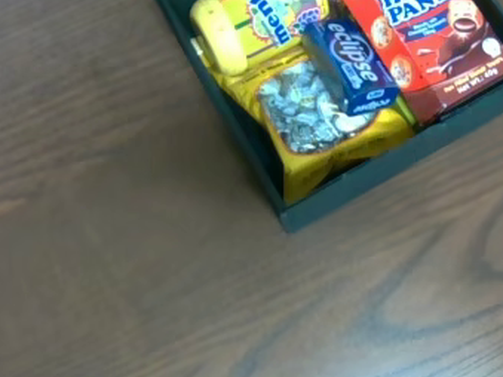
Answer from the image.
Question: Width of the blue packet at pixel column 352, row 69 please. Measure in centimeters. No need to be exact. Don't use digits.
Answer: four centimetres

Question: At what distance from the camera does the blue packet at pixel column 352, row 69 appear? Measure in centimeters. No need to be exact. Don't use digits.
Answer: thirty-three centimetres

